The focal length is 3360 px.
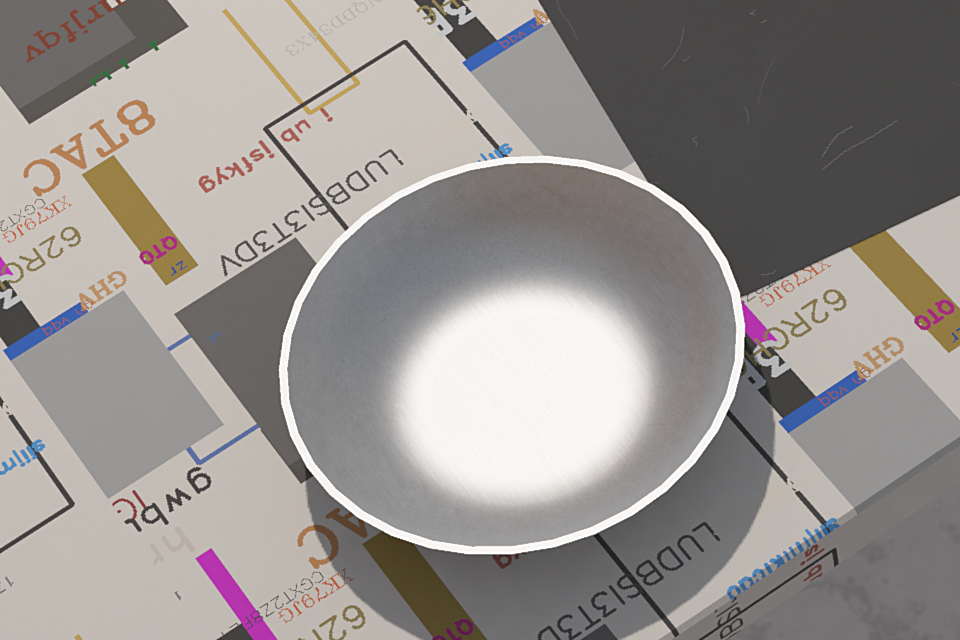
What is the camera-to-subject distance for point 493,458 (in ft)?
4.120

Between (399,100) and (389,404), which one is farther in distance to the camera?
(399,100)

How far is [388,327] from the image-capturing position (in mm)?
1287

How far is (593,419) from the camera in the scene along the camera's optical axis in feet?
4.127

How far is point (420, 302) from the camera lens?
4.242ft

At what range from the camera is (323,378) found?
49.85 inches

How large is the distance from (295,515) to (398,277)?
0.335 ft

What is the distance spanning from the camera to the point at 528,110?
4.419 feet

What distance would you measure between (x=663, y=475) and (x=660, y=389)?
0.050 metres

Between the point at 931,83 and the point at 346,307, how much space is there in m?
0.248

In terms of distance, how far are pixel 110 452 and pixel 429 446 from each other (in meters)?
0.126

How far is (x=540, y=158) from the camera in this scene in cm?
128.6

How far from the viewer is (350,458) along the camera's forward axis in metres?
1.249

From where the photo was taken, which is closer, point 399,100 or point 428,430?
point 428,430

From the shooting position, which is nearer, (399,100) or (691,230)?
(691,230)

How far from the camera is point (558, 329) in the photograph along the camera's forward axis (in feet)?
4.207

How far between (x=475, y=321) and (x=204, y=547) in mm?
136

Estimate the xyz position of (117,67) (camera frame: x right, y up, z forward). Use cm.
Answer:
(-15.0, 10.5, 139.4)

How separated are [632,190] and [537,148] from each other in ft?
0.241

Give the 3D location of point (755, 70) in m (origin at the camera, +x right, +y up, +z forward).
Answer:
(0.110, 0.099, 1.338)

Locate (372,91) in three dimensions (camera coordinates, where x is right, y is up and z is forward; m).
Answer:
(-0.044, 0.093, 1.365)
